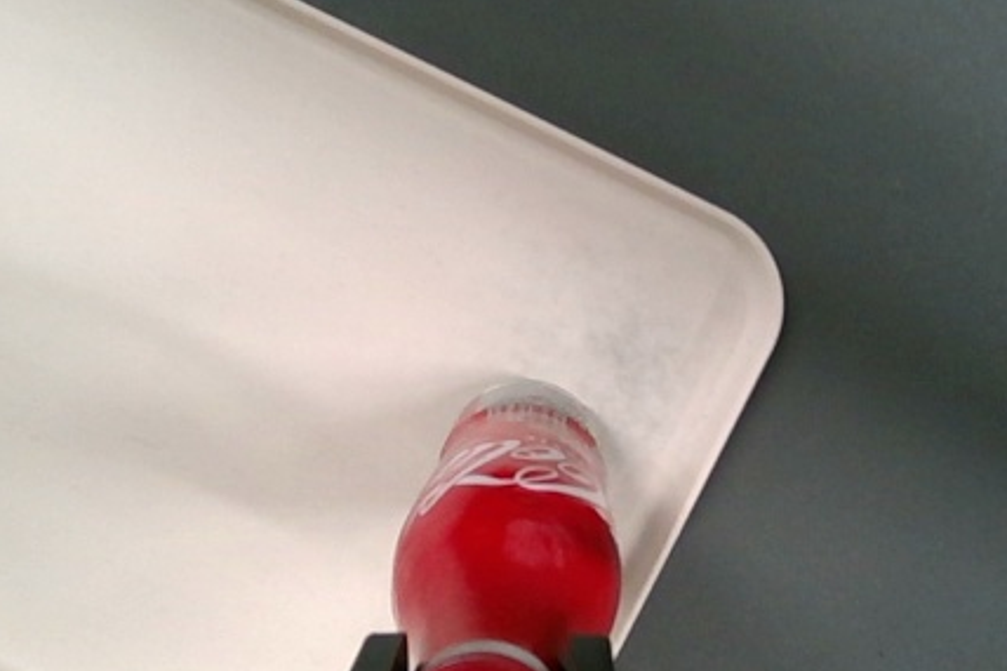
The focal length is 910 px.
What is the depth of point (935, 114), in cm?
31.7
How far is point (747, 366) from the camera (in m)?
0.319
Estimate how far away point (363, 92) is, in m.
0.314
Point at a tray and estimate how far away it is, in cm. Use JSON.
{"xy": [151, 267], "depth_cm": 31.8}
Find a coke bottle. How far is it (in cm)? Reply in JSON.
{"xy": [507, 556], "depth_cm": 17.4}
